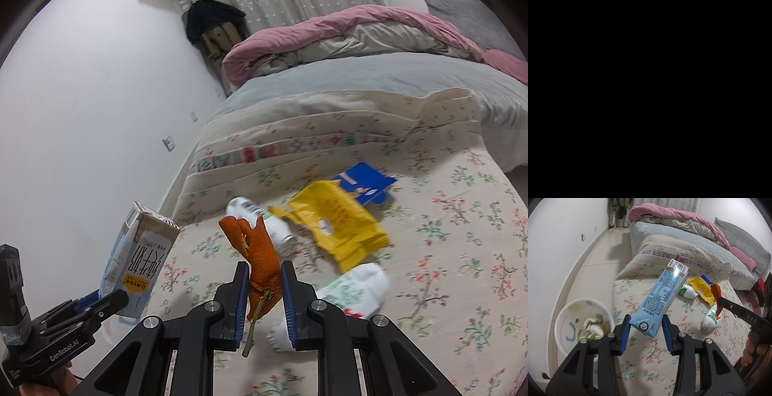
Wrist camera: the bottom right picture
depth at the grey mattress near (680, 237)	300 mm
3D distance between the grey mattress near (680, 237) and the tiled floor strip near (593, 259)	984 mm
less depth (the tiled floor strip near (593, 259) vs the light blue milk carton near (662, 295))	the light blue milk carton
